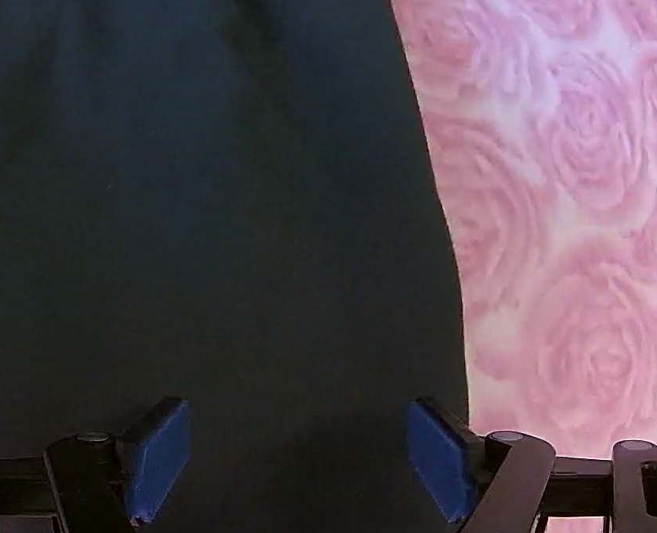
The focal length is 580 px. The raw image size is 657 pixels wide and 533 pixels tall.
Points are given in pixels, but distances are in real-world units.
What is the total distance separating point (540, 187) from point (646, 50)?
0.242 meters

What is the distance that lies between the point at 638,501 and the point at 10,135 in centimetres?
22.4

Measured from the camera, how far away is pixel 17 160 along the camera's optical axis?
7.96 inches

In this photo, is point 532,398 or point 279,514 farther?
point 532,398

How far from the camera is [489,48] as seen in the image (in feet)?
1.153

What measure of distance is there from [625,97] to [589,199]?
4.86 inches

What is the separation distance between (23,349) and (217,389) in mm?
67

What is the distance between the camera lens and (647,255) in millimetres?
369

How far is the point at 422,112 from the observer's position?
310mm

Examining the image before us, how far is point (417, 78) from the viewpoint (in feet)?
1.032

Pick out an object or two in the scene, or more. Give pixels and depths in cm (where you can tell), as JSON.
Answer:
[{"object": "dark teal garment", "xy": [153, 118]}, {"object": "pink rose-patterned blanket", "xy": [594, 134], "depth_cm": 37.7}]

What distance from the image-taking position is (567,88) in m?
0.378

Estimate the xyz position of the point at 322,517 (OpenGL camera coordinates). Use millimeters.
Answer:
(-1, -90, -199)

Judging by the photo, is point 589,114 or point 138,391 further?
point 589,114

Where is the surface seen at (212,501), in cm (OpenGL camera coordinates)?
(-3.9, -8.0, -18.8)

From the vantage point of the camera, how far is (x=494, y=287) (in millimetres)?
301

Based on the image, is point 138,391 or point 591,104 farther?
point 591,104

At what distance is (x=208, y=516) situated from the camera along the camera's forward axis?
18.6cm
